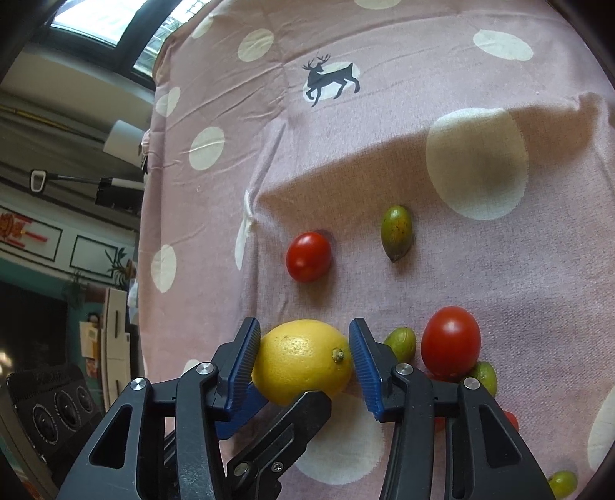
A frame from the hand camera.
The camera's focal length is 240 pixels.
<question>Sweeping a ruler's edge top-to-bottom across the picture, which object does it meet first, the red tomato located at 308,256 or the yellow lemon?
Options: the yellow lemon | the red tomato</question>
<answer>the red tomato</answer>
<question>If you rotated this photo by 180 degrees, would the yellow lemon be the higher of the two, compared with the red tomato located at 308,256?
Options: no | yes</question>
<answer>yes</answer>
